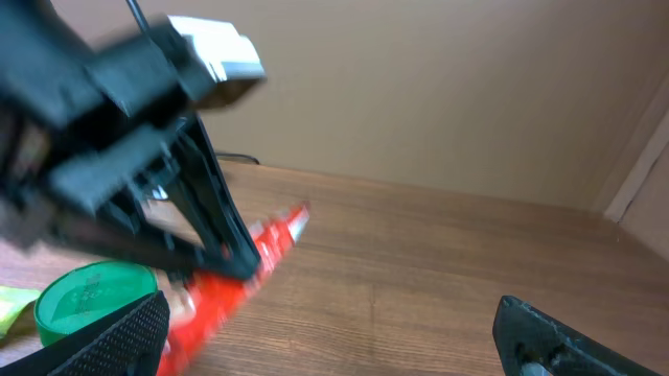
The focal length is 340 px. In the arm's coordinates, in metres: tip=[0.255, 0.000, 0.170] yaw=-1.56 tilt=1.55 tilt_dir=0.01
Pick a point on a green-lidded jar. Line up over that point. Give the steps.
Green-lidded jar: at (100, 286)
Going straight down, the gripper lands: below the picture
Gap right in the picture ≈ -0.137 m
Gap up in the picture ≈ 0.096 m
Picture right, in the arm's axes = (cos(yaw), sin(yaw)) = (cos(-1.56), sin(-1.56)) = (0.011, -1.000)
Picture up, in the arm's axes = (-sin(yaw), cos(yaw)) = (1.000, 0.011)
Move = gap right × picture right + gap up × picture up = -0.137 × (0.011, -1.000) + 0.096 × (1.000, 0.011) = (0.094, 0.138) m
Target = tip + move = (0.255, 0.000) + (0.094, 0.138) = (0.349, 0.138) m
Distance to move = √(0.094² + 0.138²) = 0.167 m
Lined up before moving (within 0.02 m)? 0.167 ≥ 0.02, so no
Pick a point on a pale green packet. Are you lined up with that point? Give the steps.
Pale green packet: at (19, 302)
Going straight down, the gripper lands: below the picture
Gap right in the picture ≈ -0.231 m
Gap up in the picture ≈ 0.130 m
Picture right, in the arm's axes = (cos(yaw), sin(yaw)) = (cos(-1.56), sin(-1.56)) = (0.011, -1.000)
Picture up, in the arm's axes = (-sin(yaw), cos(yaw)) = (1.000, 0.011)
Move = gap right × picture right + gap up × picture up = -0.231 × (0.011, -1.000) + 0.130 × (1.000, 0.011) = (0.127, 0.232) m
Target = tip + move = (0.255, 0.000) + (0.127, 0.232) = (0.382, 0.232) m
Distance to move = √(0.127² + 0.232²) = 0.264 m
Lined up (within 0.02 m)? 0.264 ≥ 0.02, so no
